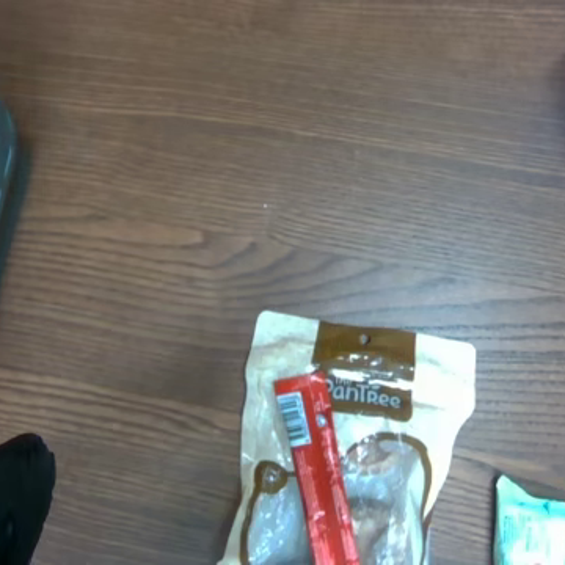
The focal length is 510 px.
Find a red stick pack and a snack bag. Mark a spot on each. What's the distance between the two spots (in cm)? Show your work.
Red stick pack: at (303, 393), depth ≈ 32.5 cm
Snack bag: at (400, 374), depth ≈ 34.1 cm
Gap in the image plane ≈ 6.5 cm
Depth gap = 34.1 − 32.5 = 1.6 cm
Total distance = √(gap in the image plane² + depth gap²) = √(6.5² + 1.6²) = 6.7 cm
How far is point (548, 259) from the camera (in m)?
0.376
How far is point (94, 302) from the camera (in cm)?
36.5
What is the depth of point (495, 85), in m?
0.400
